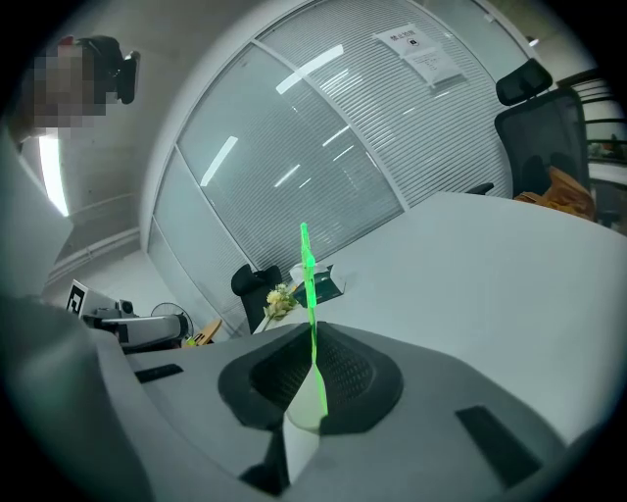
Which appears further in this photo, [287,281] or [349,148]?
[287,281]

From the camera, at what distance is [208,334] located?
1044 mm

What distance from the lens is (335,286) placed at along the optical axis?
0.42 meters

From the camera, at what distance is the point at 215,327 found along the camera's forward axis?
1.12 meters

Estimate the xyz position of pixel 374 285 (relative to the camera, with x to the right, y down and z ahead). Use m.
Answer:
(0.158, 0.096, 0.369)

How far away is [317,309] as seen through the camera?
444 millimetres

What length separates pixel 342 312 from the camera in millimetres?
360

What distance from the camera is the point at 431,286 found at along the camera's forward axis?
0.787ft

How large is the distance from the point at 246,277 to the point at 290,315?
1.677 feet

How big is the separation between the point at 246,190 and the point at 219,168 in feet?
0.98

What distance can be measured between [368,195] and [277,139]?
60.8 cm

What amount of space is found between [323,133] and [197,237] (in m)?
1.35

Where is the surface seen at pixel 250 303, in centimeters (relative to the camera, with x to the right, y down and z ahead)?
(-45.9, 38.4, 96.8)

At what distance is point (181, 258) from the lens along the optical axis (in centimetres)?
138.4

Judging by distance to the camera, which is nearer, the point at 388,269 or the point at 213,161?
the point at 388,269

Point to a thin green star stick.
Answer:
(310, 279)

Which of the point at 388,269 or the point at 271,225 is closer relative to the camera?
the point at 388,269

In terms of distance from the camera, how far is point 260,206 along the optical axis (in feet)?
2.97
